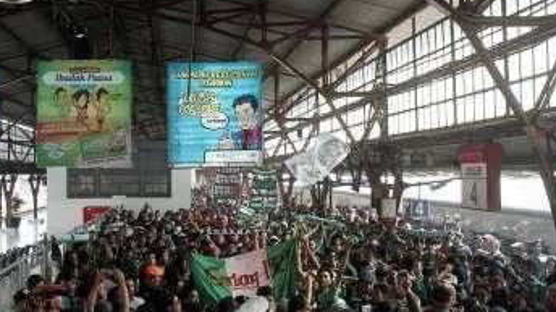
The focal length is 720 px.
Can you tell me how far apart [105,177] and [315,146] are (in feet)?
54.4

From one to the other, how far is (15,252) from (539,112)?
8606 millimetres

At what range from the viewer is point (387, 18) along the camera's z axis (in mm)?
14903

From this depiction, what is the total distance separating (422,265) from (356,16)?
20.1 feet

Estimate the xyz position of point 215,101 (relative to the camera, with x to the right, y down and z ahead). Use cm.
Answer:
(-110, -96, 1278)

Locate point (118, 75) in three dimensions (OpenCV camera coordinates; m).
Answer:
(-2.80, -1.42, 12.62)

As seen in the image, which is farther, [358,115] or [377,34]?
[358,115]

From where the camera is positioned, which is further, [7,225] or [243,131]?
[7,225]

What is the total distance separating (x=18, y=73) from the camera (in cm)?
2231

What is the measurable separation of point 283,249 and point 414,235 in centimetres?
647

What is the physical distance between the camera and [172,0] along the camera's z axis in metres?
14.6

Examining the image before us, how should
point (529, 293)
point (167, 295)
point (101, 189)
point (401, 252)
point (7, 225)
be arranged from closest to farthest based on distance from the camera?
1. point (167, 295)
2. point (529, 293)
3. point (401, 252)
4. point (101, 189)
5. point (7, 225)

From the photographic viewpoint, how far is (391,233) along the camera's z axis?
13.9 m

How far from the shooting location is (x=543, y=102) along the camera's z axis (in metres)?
9.11

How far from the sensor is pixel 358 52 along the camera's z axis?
19.1 meters

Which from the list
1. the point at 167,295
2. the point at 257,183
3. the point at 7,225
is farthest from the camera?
the point at 7,225

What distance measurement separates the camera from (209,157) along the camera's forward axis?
1275 centimetres

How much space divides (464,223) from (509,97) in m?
22.1

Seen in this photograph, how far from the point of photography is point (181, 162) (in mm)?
12697

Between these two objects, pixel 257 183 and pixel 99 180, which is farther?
pixel 99 180

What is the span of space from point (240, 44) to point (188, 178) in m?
10.9

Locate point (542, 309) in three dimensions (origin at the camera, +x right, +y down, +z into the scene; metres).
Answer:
(2.48, 1.45, 6.93)

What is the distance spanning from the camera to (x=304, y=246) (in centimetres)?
1004
